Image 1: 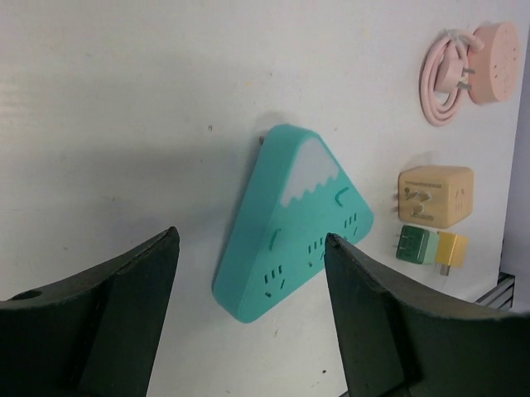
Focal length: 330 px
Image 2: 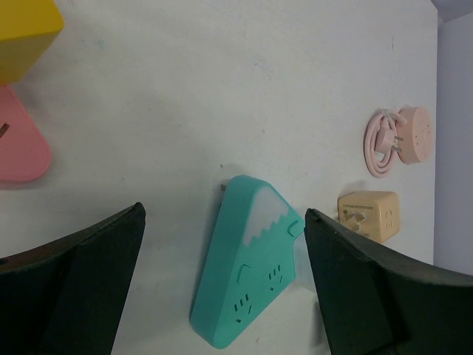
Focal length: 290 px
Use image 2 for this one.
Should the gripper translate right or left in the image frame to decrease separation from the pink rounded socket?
Left.

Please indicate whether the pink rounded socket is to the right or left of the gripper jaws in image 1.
Right.

